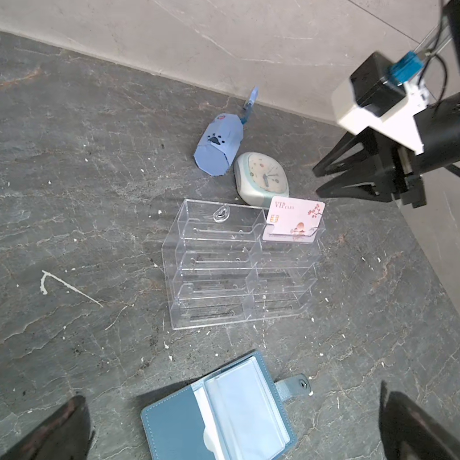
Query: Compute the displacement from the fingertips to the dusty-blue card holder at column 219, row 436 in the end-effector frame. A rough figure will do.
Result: 1 inch left, 8 inches down and 5 inches forward to get there.
